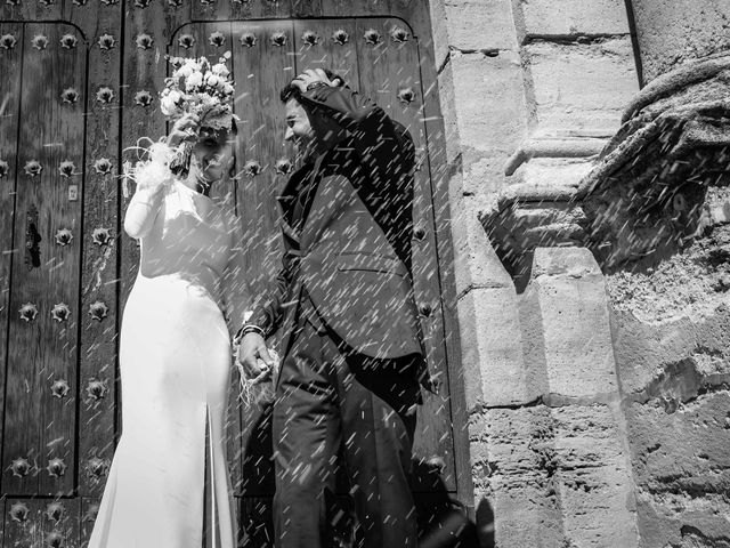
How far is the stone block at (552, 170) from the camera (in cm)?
343.9
